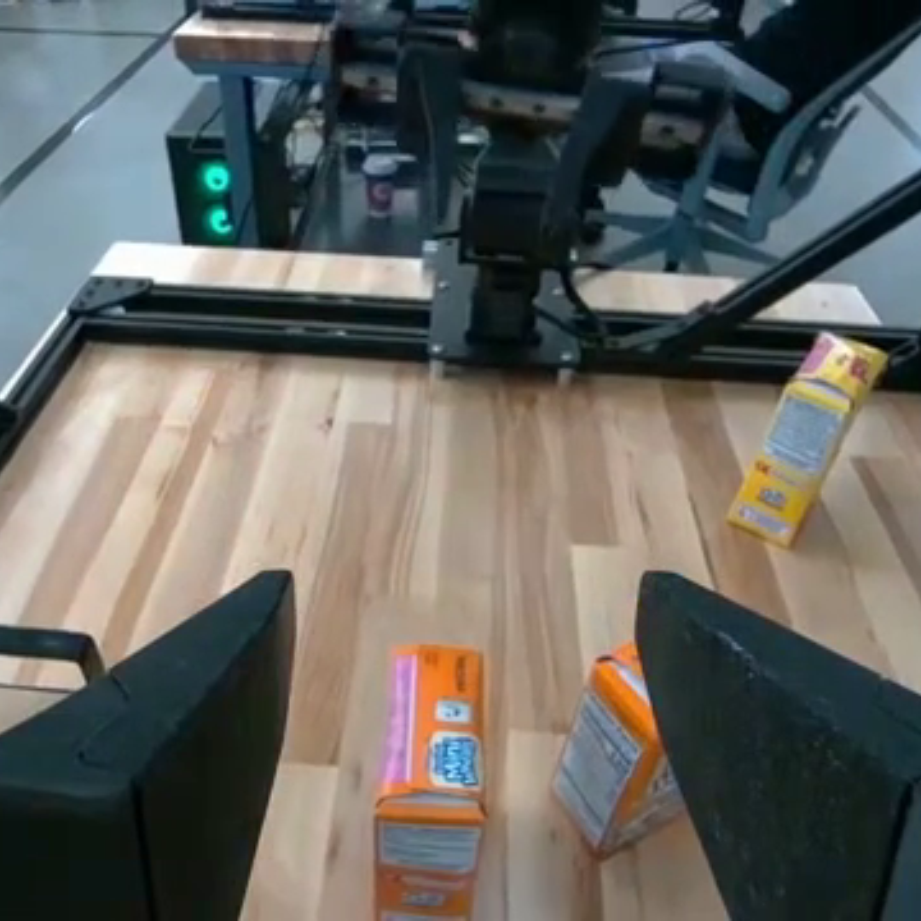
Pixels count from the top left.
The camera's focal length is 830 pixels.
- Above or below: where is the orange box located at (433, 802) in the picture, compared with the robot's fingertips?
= below
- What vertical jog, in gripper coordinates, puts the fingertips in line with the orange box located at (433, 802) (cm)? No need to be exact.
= down 16
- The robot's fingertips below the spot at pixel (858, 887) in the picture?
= no
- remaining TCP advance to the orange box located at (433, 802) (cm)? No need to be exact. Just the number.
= 14
